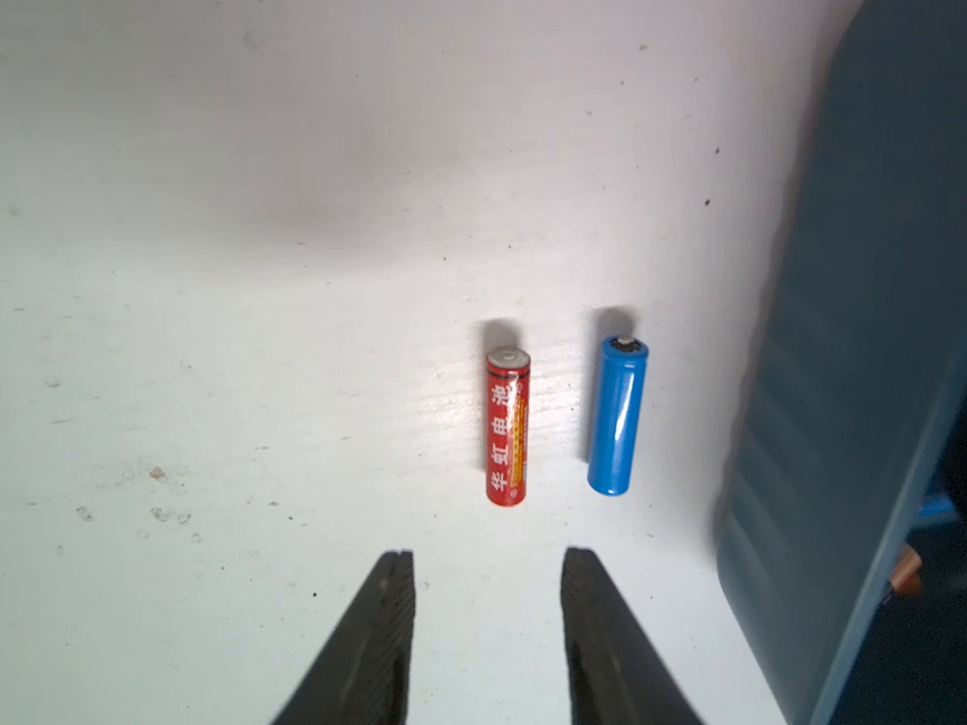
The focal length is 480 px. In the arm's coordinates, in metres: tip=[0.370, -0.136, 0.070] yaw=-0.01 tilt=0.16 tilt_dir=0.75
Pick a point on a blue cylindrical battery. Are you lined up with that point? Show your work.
Blue cylindrical battery: pixel (622, 349)
Where the gripper would land: (471, 400)
Gap right in the picture ≈ 0.043 m
Gap up in the picture ≈ 0.018 m
Picture right, in the arm's axes = (cos(yaw), sin(yaw)) = (cos(-0.01), sin(-0.01)) = (1.000, -0.010)
Picture up, in the arm's axes = (-sin(yaw), cos(yaw)) = (0.010, 1.000)
Move = gap right × picture right + gap up × picture up = 0.043 × (1.000, -0.010) + 0.018 × (0.010, 1.000) = (0.043, 0.018) m
New position = tip + move = (0.370, -0.136) + (0.043, 0.018) = (0.413, -0.118) m
Distance to move = √(0.043² + 0.018²) = 0.047 m
Lined up (within 0.02 m)? 0.047 ≥ 0.02, so no
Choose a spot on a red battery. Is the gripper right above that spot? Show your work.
Red battery: pixel (507, 361)
Where the gripper would land: (471, 400)
Gap right in the picture ≈ 0.010 m
Gap up in the picture ≈ 0.017 m
Picture right, in the arm's axes = (cos(yaw), sin(yaw)) = (cos(-0.01), sin(-0.01)) = (1.000, -0.010)
Picture up, in the arm's axes = (-sin(yaw), cos(yaw)) = (0.010, 1.000)
Move = gap right × picture right + gap up × picture up = 0.010 × (1.000, -0.010) + 0.017 × (0.010, 1.000) = (0.010, 0.017) m
New position = tip + move = (0.370, -0.136) + (0.010, 0.017) = (0.380, -0.119) m
Distance to move = √(0.010² + 0.017²) = 0.01972 m
Lined up (within 0.02 m)? 0.01972 < 0.02, so yes
